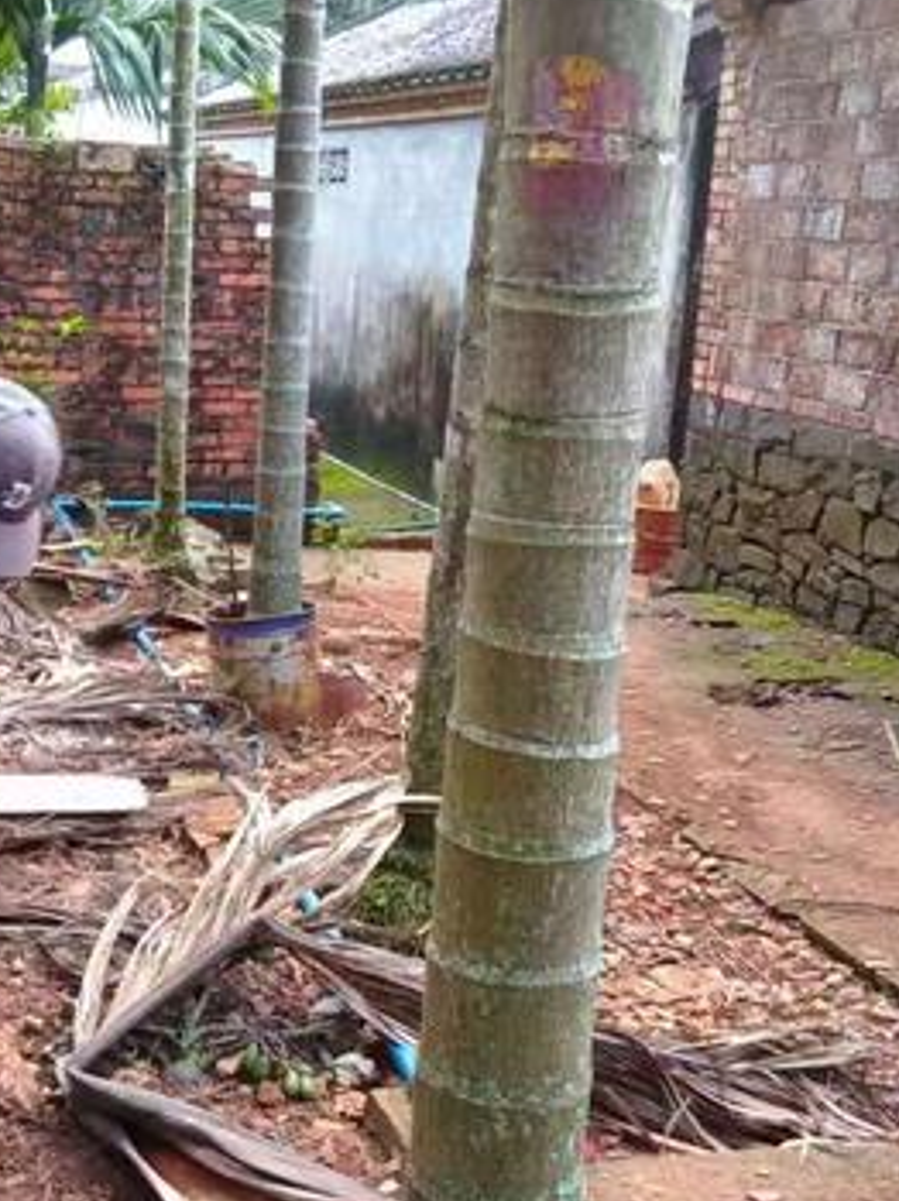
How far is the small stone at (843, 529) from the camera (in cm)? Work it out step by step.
Endpoints: (840, 498), (840, 549)
Actual size ≈ 23.5 cm
Apparent size = 549 − 498 = 51 px
Focal length ≈ 1770 px
Depth = focal length × actual size / apparent size = 1770 × 23.5 / 51 = 815.6 cm
